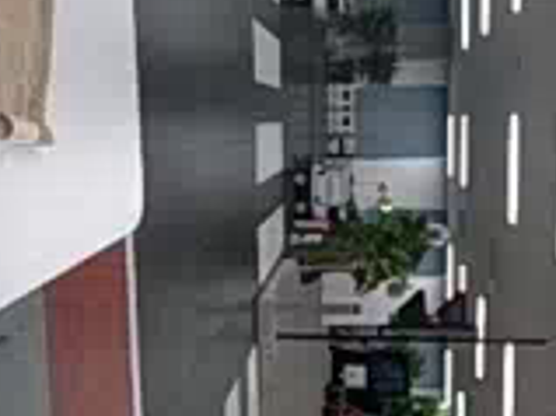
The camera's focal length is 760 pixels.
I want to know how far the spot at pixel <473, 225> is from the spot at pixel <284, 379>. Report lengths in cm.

355.2

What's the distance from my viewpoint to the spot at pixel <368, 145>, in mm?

10396

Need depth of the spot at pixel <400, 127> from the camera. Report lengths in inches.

405.5

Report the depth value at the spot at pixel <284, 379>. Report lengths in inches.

310.5

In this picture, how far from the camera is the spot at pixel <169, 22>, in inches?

158.3

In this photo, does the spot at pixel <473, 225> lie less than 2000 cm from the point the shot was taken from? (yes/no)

Yes.

